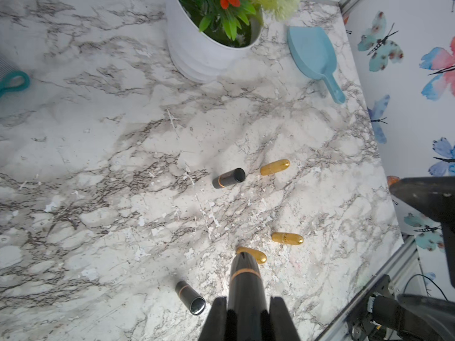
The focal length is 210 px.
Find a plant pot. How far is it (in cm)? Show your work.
Position in the image: (202, 58)
Edge pixels: (167, 36), (244, 55)
Size in pixels = √((244 − 167)² + (55 − 36)²) = 79 px
Physical size ≈ 11.1 cm
Depth = focal length × physical size / size in pixels = 210 × 11.1 / 79 = 29.5 cm
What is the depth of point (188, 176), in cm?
33.4
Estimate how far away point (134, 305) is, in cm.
28.0
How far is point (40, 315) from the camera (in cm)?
23.4
